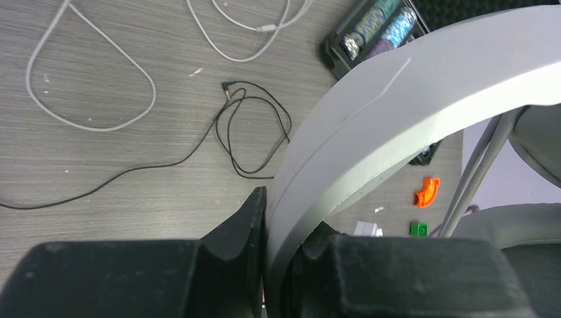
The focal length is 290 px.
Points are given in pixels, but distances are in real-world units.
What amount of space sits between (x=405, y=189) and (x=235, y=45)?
0.470 metres

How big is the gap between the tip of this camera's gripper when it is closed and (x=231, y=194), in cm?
32.6

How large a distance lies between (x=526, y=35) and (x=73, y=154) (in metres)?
0.446

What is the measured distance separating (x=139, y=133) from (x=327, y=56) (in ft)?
1.112

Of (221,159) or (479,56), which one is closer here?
(479,56)

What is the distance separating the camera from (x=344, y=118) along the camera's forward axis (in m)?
0.075

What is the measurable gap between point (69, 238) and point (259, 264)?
1.279ft

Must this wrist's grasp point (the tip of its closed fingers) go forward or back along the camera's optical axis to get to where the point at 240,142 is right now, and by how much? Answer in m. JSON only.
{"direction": "forward", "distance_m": 0.320}

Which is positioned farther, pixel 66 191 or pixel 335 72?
pixel 335 72

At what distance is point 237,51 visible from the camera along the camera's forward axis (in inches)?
18.30

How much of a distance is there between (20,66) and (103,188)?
0.175 meters

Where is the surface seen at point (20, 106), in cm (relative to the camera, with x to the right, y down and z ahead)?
(-31.7, -6.6, 34.5)

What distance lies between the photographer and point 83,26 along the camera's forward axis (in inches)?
14.63

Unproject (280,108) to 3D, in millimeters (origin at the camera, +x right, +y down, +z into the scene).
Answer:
(0, -91, 500)

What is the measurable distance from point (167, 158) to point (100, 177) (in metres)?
0.088

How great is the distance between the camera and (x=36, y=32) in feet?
1.150

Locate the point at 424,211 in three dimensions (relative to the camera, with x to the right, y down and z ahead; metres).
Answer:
(0.340, 0.118, 0.671)

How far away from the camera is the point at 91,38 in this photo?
376 mm

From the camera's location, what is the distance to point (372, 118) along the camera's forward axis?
6.8cm

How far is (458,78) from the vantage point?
0.200 ft

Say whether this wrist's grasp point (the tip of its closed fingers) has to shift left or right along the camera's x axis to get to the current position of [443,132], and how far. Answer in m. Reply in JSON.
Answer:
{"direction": "right", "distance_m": 0.037}

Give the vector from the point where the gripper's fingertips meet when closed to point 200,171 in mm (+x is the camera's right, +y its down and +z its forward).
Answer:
(-120, -1, 292)

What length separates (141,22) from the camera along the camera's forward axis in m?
0.402

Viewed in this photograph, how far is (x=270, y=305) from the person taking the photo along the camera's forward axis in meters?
0.089

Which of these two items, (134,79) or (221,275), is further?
(134,79)

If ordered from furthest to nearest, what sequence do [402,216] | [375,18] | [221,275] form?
[402,216] > [375,18] > [221,275]

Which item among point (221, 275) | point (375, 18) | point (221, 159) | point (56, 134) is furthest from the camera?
point (375, 18)
